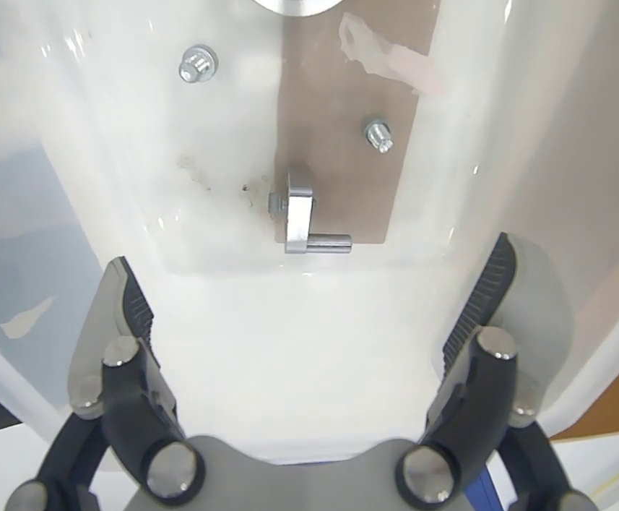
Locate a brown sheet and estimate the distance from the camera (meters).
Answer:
(359,87), 0.142 meters

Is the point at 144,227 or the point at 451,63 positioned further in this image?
the point at 144,227

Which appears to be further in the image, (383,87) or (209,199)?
(209,199)

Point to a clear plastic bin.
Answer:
[3, 110]

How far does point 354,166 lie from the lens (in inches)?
6.52

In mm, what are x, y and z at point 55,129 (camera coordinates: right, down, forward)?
(-108, -54, 138)

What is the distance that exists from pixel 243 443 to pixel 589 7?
0.410 metres

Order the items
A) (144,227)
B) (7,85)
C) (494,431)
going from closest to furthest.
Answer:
(494,431) → (7,85) → (144,227)

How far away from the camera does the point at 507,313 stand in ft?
0.290

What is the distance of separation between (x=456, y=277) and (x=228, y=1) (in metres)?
0.192

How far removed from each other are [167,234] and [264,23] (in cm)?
11.1

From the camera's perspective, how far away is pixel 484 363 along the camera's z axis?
79 mm

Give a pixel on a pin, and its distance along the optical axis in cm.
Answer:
(301, 221), 16.0 cm

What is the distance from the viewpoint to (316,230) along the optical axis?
188 mm

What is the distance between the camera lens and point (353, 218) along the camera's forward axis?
0.186 m

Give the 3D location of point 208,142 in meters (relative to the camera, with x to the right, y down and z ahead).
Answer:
(-0.043, -0.051, 0.150)

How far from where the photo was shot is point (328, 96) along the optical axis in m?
0.143

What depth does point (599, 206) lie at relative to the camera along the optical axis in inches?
5.23

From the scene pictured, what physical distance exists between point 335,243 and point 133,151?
10.8 cm

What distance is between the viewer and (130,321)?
0.317 feet
